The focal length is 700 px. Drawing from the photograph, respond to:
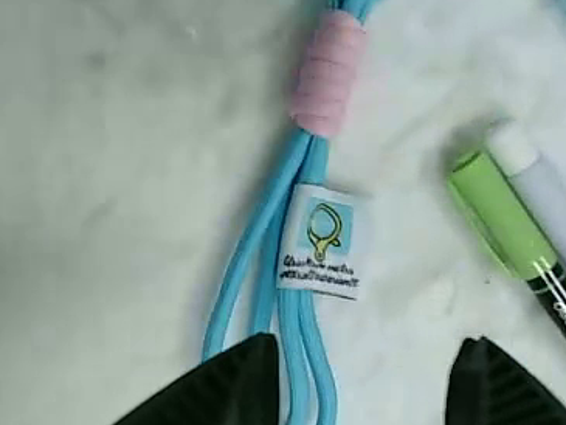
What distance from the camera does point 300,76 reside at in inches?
8.02

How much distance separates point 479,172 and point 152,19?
0.10 metres

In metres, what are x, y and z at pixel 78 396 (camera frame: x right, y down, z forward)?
(-0.059, 0.053, 0.204)

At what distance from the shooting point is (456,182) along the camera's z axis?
0.20m

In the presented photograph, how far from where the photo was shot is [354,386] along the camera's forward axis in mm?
208

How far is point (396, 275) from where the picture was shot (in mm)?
207

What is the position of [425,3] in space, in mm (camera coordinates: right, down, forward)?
(41, -60, 204)

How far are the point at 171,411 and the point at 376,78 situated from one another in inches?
4.98

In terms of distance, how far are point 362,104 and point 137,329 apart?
93 millimetres

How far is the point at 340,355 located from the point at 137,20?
112 mm

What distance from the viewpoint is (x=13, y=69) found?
0.655 ft

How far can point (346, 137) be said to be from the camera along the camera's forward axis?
0.675ft

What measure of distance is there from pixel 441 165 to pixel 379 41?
0.04 metres

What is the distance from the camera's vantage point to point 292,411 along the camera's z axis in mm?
202

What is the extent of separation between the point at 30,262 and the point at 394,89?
4.54 inches

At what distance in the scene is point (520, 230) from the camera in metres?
0.20

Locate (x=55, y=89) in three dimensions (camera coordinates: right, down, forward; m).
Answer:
(-0.063, -0.034, 0.201)

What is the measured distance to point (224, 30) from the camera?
0.20 metres
